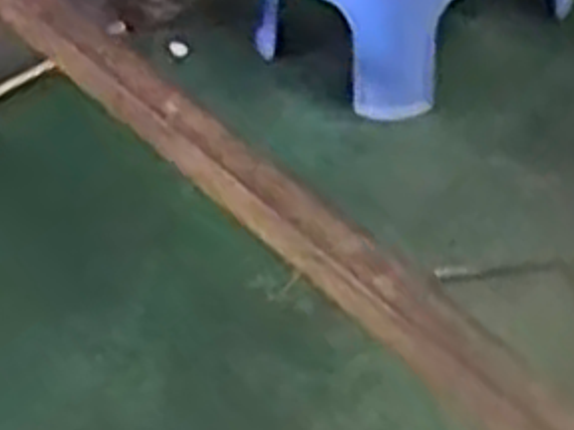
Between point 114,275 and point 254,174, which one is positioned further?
point 114,275

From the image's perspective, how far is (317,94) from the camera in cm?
116.4

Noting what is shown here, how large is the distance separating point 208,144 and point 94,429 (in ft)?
0.723

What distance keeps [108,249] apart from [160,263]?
40 millimetres

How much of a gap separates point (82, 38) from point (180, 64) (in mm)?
233

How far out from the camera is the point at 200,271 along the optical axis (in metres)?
1.023

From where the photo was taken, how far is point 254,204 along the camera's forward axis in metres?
0.811

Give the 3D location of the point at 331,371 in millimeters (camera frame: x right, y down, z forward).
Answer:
(30, 104, 952)

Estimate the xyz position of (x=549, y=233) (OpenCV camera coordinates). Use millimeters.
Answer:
(182, 14, 978)

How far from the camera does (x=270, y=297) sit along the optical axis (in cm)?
99.5

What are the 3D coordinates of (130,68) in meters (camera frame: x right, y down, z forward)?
(-0.101, -0.095, 0.931)

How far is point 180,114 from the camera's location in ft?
2.873

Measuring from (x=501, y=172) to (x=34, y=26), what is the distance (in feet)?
1.153

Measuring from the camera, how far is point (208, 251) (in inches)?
40.66

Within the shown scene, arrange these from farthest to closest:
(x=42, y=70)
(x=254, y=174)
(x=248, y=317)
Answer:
(x=42, y=70) > (x=248, y=317) > (x=254, y=174)

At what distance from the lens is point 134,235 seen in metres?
1.052

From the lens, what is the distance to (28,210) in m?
1.063

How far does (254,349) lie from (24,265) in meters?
0.182

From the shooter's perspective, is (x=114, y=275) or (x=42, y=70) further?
(x=42, y=70)

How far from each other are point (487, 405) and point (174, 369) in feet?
1.103

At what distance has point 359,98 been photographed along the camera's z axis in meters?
1.104

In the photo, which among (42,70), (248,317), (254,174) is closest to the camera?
(254,174)
